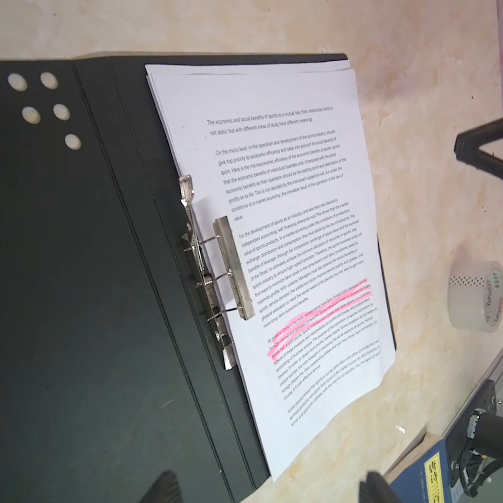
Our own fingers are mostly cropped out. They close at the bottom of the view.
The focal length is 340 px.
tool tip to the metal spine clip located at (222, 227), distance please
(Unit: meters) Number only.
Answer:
0.166
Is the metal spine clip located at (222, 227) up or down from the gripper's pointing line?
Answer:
up
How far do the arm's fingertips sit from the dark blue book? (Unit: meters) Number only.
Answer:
0.443
